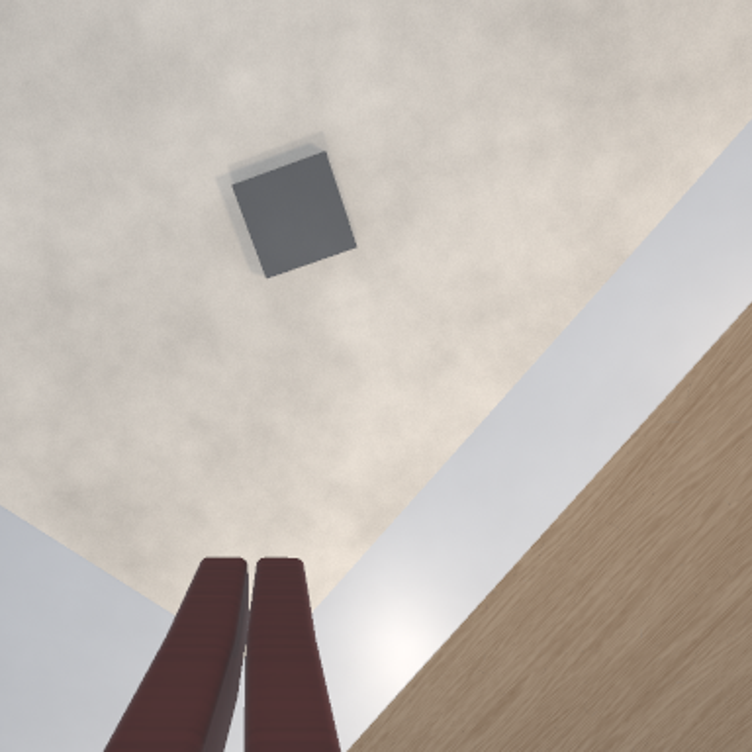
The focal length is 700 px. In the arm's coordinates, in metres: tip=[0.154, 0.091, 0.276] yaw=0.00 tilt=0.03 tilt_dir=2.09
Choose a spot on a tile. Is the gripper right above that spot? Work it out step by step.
Tile: pixel (294, 214)
Going straight down, the gripper lands at: (303, 303)
Error right in the image ≈ -0.004 m
Error up in the image ≈ 0.043 m
Image right, in the arm's axes = (cos(yaw), sin(yaw)) = (cos(0.00), sin(0.00)) = (1.000, 0.000)
Image up, in the arm's axes = (-sin(yaw), cos(yaw)) = (0.000, 1.000)
Move = error right × image right + error up × image up = -0.004 × (1.000, 0.000) + 0.043 × (0.000, 1.000) = (-0.004, 0.043) m
Target = tip + move = (0.154, 0.091) + (-0.004, 0.043) = (0.150, 0.134) m
Distance to move = √((-0.004)² + 0.043²) = 0.043 m
Lined up (within 0.02 m)? 0.043 ≥ 0.02, so no
